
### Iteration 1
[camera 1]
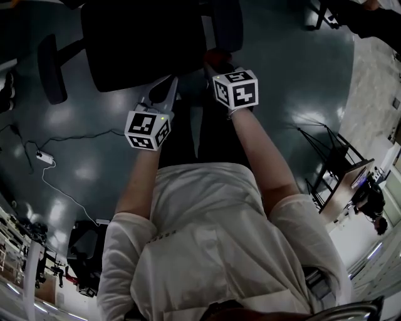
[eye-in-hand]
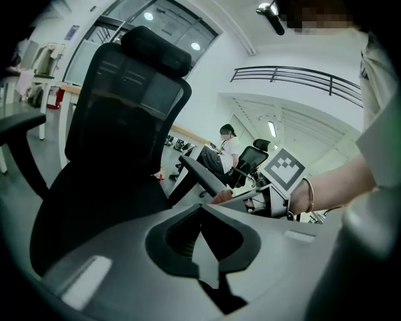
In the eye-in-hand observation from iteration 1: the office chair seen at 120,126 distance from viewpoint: 0.3 m

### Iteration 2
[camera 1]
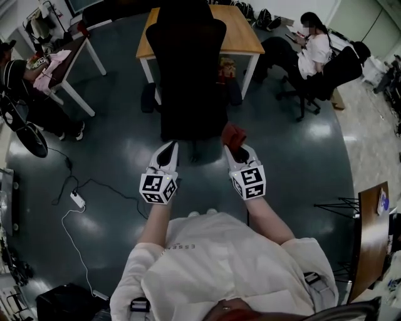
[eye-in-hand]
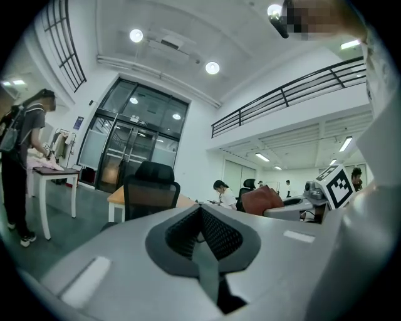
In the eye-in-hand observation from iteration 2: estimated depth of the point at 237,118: 3.1 m
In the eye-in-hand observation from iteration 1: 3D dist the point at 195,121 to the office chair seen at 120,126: 3.0 m
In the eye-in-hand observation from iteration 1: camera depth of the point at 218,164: 1.2 m
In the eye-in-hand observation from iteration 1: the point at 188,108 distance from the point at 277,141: 4.9 m
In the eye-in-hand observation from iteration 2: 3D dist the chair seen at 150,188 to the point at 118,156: 2.9 m
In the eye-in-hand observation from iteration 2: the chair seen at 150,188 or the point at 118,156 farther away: the point at 118,156
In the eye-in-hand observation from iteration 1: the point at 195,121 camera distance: 3.1 m
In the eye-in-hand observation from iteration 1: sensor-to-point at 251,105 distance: 2.9 m
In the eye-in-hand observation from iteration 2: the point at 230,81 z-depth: 3.1 m
